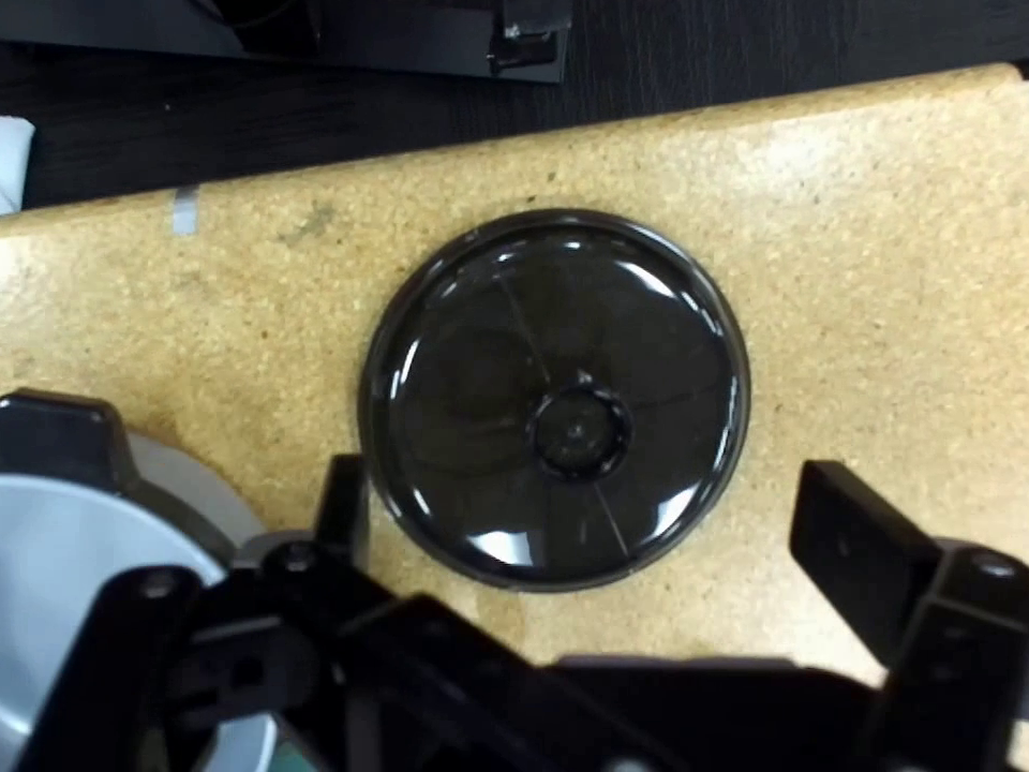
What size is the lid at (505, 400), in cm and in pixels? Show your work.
Actual size ≈ 12.2 cm
Opposite edges: (360, 400), (747, 400)
Size in the image = 747 − 360 = 387 px
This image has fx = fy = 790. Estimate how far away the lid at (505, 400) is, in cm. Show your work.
Distance = focal length × actual size / size in the image = 790 × 12.2 / 387 = 24.9 cm
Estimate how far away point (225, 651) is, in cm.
11.1
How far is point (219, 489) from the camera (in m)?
0.240
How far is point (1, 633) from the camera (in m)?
0.252
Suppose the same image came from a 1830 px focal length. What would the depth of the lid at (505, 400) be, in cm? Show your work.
Distance = focal length × actual size / size in the image = 1830 × 12.2 / 387 = 57.7 cm
